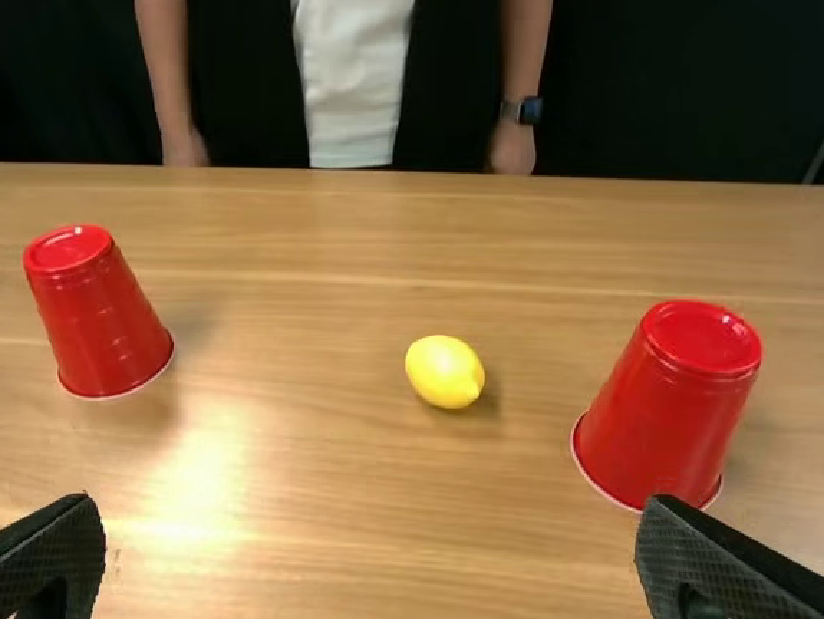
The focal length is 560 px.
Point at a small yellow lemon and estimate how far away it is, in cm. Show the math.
Pixel: (444, 369)
Opposite edges: (428, 337), (463, 407)
Apparent size = sqrt((463 - 428)^2 + (407 - 337)^2) = 78 px
Physical size ≈ 5.8 cm
Depth = focal length * physical size / apparent size = 560 * 5.8 / 78 = 41.6 cm
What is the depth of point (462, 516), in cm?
35.6
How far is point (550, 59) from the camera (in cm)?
77.6
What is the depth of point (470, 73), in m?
0.70
